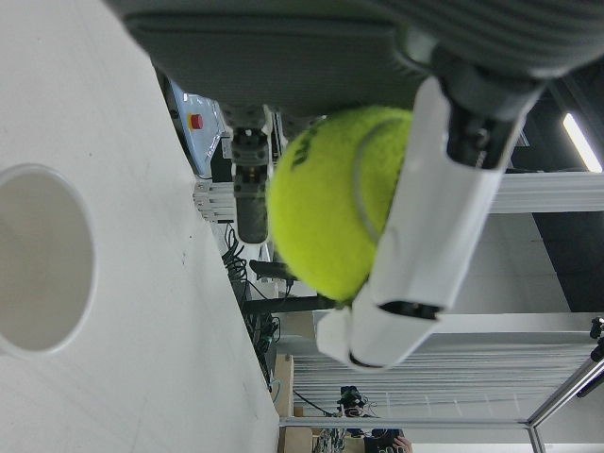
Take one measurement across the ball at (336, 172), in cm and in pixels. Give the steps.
Physical size: about 4.5 cm
Endpoints: (302, 281), (357, 109)
Size in pixels = sqrt((357 - 302)^2 + (281 - 109)^2) = 181 px
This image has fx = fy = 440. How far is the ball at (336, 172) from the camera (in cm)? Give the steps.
Distance = focal length * physical size / size in pixels = 440 * 4.5 / 181 = 10.9 cm
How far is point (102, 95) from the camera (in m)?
0.446
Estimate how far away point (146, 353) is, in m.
0.537
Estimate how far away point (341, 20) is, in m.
0.077
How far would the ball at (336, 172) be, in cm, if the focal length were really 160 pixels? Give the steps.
Distance = focal length * physical size / size in pixels = 160 * 4.5 / 181 = 4.0 cm
